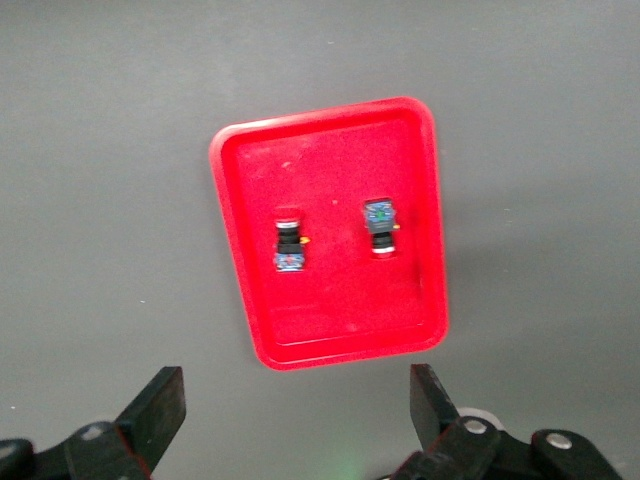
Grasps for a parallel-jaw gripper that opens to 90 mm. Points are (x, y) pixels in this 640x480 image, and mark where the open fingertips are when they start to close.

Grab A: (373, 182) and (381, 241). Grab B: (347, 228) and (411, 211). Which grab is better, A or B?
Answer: B

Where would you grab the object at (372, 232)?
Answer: [[359, 233], [403, 222]]

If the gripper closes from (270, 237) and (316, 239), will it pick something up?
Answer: Yes

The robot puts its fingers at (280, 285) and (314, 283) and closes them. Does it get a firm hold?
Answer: No

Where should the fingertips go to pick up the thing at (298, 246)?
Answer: [[269, 241], [316, 243]]

